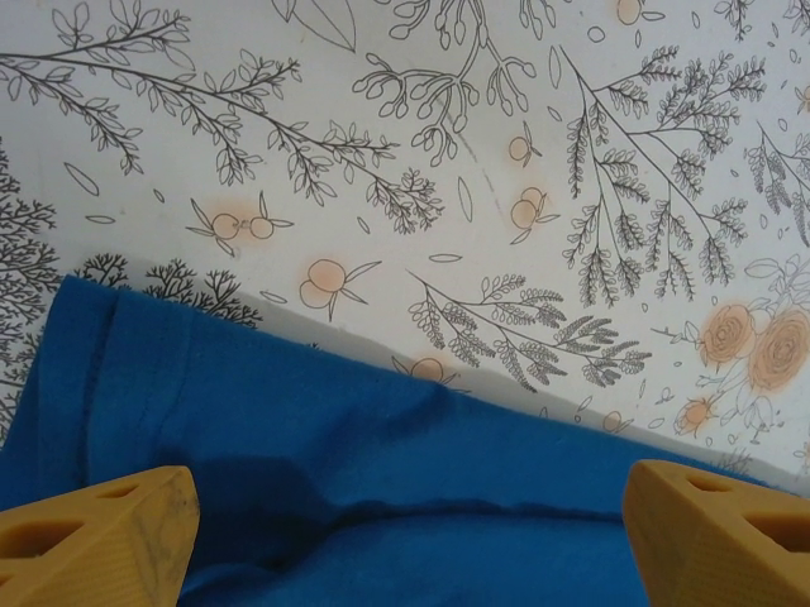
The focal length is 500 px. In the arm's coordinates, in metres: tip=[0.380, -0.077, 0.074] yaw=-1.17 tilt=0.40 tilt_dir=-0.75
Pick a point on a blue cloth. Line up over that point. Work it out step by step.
Blue cloth: pixel (358, 483)
Where the gripper would land: (339, 376)
Offset right in the image ≈ 0.004 m
Offset up in the image ≈ -0.036 m
Image right, in the arm's axes = (cos(yaw), sin(yaw)) = (cos(-1.17), sin(-1.17)) = (0.390, -0.921)
Image up, in the arm's axes = (-sin(yaw), cos(yaw)) = (0.921, 0.390)
Move = offset right × image right + offset up × image up = 0.004 × (0.390, -0.921) + (-0.036) × (0.921, 0.390) = (-0.032, -0.018) m
Goal = tip + move = (0.380, -0.077) + (-0.032, -0.018) = (0.348, -0.095) m
Distance to move = √((-0.032)² + (-0.018)²) = 0.037 m
Already lined up (within 0.02 m)? 0.037 ≥ 0.02, so no
